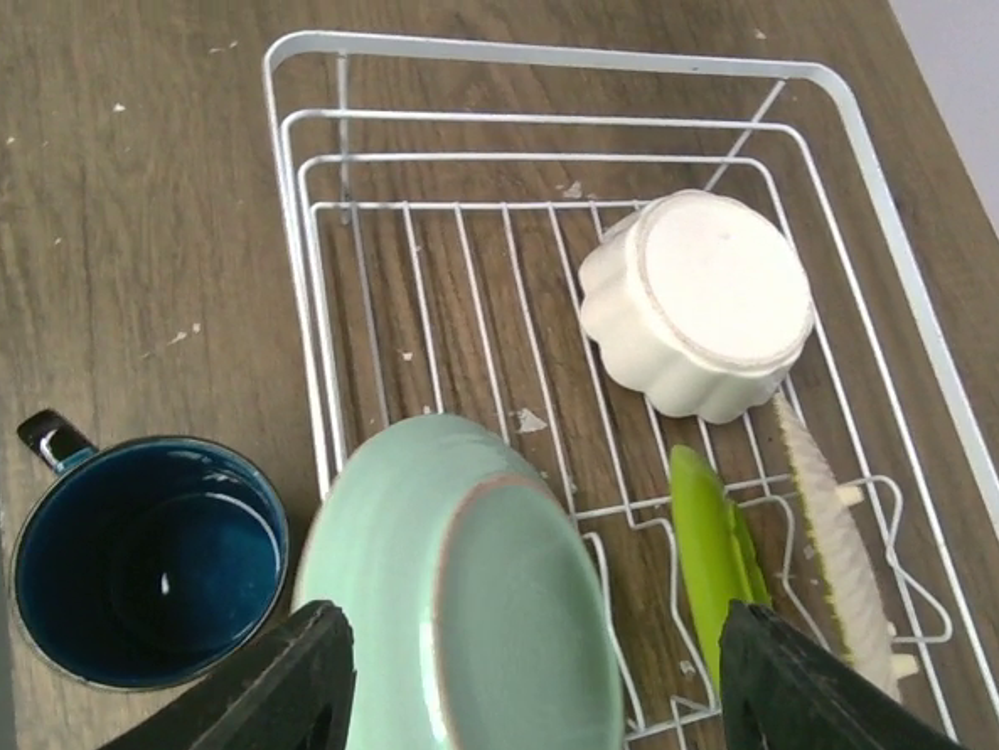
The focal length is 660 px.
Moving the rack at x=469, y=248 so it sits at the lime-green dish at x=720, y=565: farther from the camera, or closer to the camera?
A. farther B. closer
B
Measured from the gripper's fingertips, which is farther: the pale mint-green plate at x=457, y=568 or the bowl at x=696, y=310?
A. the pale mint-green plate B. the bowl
B
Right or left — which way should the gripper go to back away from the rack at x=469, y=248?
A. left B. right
B
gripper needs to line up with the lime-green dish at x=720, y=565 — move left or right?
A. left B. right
B
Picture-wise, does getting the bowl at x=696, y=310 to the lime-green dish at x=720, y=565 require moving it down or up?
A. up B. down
B
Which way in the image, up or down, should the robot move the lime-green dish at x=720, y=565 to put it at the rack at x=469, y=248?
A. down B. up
B
